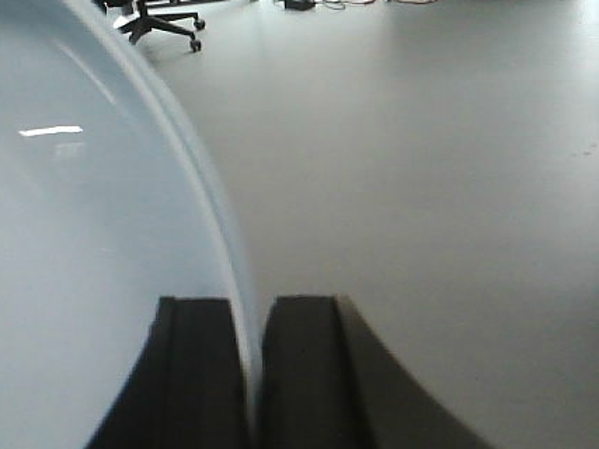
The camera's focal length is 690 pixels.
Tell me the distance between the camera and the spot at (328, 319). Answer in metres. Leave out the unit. 0.10
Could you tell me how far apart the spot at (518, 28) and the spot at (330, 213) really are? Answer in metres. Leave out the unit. 1.53
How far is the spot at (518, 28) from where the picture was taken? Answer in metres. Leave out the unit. 3.01
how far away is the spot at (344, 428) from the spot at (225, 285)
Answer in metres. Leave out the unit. 0.04
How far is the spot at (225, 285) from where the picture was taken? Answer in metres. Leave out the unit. 0.12
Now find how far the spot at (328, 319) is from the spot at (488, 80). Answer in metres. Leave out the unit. 2.67
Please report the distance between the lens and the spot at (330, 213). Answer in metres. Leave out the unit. 2.03
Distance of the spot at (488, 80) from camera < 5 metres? Yes.
